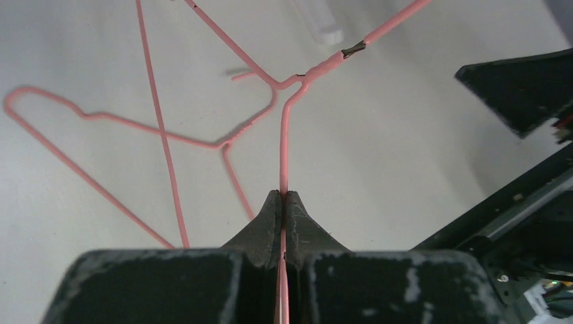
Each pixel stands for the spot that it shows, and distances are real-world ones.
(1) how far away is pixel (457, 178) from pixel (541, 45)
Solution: 0.284 m.
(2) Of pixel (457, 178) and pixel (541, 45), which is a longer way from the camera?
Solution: Pixel (541, 45).
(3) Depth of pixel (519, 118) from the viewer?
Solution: 0.227 m.
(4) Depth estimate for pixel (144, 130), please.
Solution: 0.325 m.
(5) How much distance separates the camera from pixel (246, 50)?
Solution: 0.363 m.
